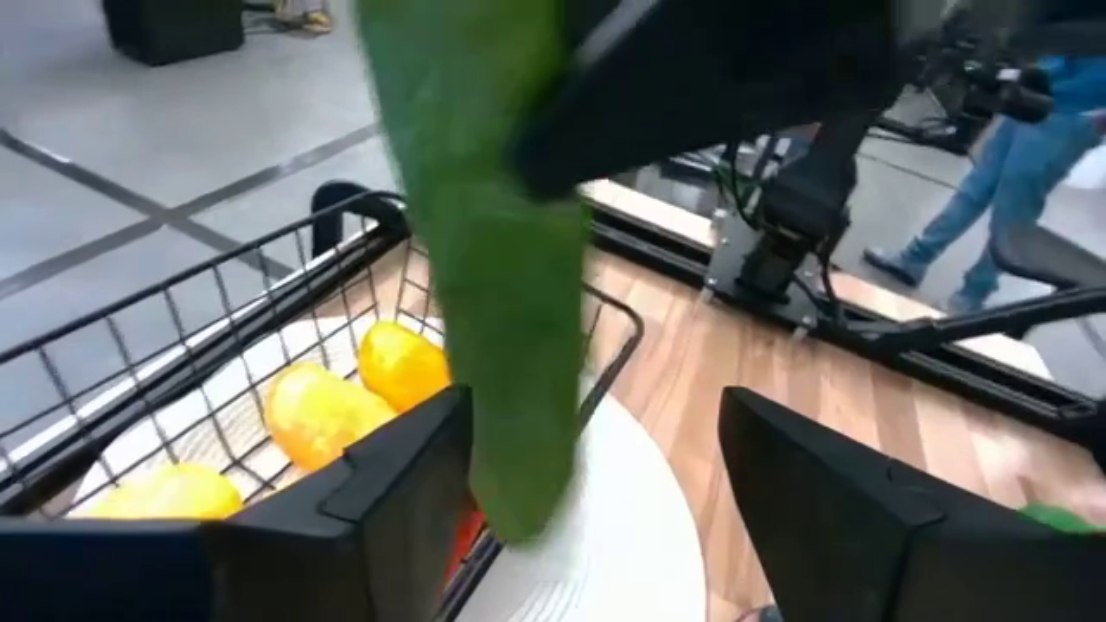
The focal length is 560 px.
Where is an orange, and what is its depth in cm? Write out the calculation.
Pixel: (401, 361)
Opposite edges: (380, 395), (424, 337)
Size in the image = sqrt((424 - 380)^2 + (395 - 337)^2) = 73 px
True size ≈ 5.2 cm
Distance = focal length * true size / size in the image = 560 * 5.2 / 73 = 39.9 cm
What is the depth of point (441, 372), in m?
0.40
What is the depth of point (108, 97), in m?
2.48
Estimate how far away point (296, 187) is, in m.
2.28
